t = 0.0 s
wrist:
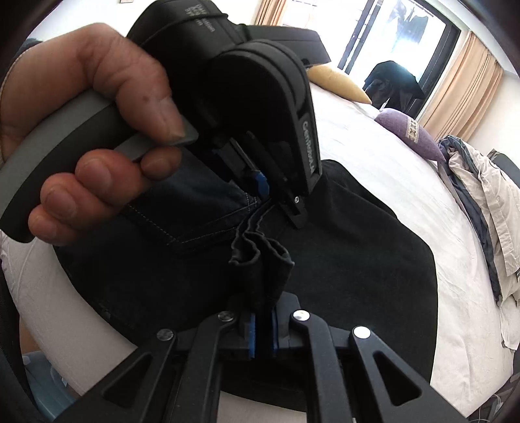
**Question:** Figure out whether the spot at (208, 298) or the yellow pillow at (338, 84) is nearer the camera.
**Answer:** The spot at (208, 298).

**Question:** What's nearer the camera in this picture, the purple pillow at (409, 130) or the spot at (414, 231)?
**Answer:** The spot at (414, 231).

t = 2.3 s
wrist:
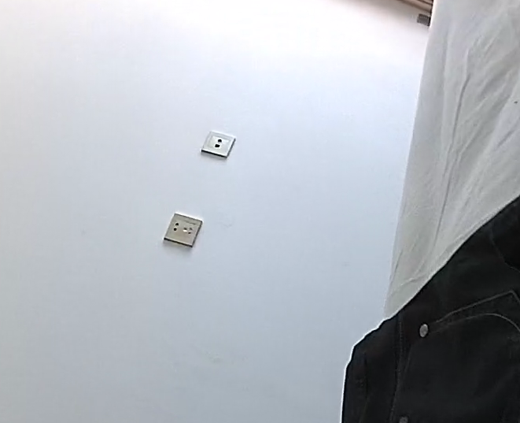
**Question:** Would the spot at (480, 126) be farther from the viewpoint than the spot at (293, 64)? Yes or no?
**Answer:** No.

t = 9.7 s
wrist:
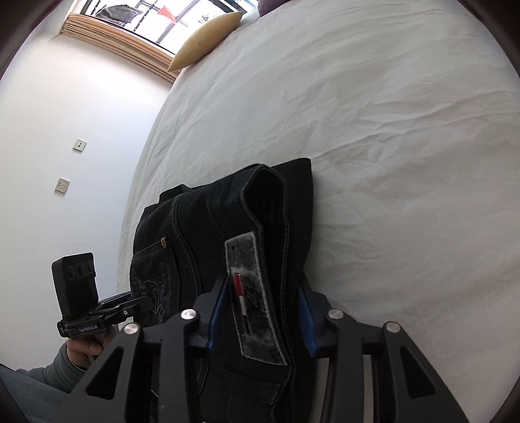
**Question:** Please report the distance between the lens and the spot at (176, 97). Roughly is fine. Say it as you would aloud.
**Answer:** Five hundred thirty-two millimetres.

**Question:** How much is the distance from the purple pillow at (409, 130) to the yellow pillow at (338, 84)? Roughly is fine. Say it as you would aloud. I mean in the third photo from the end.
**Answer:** Four hundred ten millimetres.

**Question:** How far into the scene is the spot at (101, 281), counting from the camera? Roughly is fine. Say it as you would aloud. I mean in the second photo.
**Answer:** One thousand two hundred thirteen millimetres.

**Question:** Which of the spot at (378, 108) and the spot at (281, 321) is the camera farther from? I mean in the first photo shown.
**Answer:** The spot at (378, 108).

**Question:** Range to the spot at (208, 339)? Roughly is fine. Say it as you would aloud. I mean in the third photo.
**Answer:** Sixty-nine millimetres.

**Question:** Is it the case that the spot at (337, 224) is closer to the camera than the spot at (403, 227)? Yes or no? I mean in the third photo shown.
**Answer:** No.

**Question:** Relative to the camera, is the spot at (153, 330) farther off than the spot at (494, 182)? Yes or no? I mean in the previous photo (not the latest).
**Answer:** Yes.

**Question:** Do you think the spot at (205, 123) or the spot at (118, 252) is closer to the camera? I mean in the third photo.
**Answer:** The spot at (205, 123).

